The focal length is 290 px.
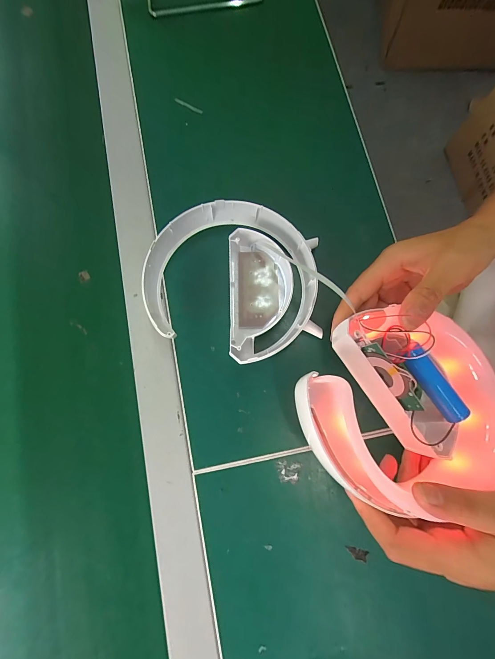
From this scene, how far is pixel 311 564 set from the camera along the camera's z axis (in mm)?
253

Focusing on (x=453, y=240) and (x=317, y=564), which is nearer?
(x=453, y=240)

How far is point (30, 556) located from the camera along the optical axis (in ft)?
0.853

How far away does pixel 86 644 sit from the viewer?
251 millimetres

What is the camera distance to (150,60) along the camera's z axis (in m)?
0.368

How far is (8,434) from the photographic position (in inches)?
11.31

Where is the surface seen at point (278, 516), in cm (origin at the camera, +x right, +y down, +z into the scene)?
(2.8, 16.7, 26.0)

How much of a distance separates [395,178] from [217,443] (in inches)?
55.68

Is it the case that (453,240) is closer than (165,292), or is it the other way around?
(453,240)

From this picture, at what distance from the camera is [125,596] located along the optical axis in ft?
0.847

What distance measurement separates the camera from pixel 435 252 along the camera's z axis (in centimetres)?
22.3

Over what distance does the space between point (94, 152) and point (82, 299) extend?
0.181 meters

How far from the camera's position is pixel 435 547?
181 millimetres

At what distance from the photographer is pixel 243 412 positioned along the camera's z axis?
0.277 m

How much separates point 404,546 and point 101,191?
42.8 cm

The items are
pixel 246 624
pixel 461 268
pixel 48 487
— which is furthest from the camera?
pixel 48 487

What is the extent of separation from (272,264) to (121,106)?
10.84 inches

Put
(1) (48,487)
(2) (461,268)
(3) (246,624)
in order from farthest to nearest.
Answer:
(1) (48,487) → (3) (246,624) → (2) (461,268)

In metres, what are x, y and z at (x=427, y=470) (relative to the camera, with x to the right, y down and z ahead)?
(0.143, 0.112, 0.232)

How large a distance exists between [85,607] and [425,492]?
0.983 ft

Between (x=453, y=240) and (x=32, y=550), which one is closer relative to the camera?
(x=453, y=240)

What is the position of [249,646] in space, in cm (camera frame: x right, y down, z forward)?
(0.2, 26.3, 24.1)

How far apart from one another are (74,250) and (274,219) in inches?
8.79
